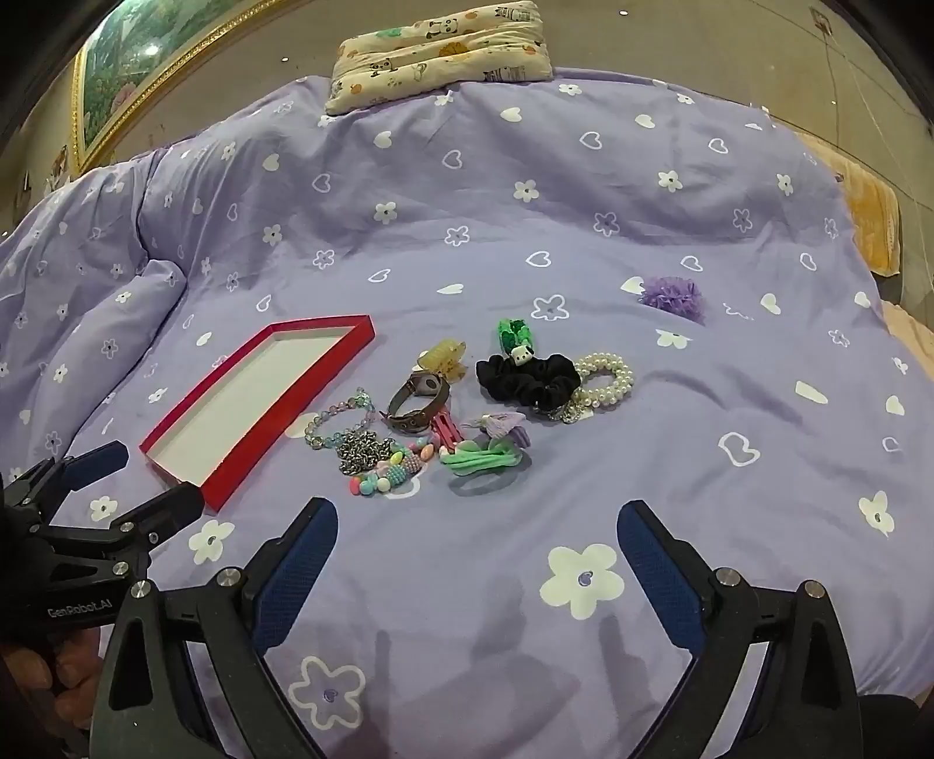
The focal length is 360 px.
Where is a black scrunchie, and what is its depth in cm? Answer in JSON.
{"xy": [528, 376], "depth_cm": 28.1}
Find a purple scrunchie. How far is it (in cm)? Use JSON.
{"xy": [671, 295], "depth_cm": 34.6}
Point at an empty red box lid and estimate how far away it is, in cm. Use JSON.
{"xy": [356, 342], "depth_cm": 39.9}
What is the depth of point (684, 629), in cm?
6.2
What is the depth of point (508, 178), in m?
0.522
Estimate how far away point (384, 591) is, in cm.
16.9
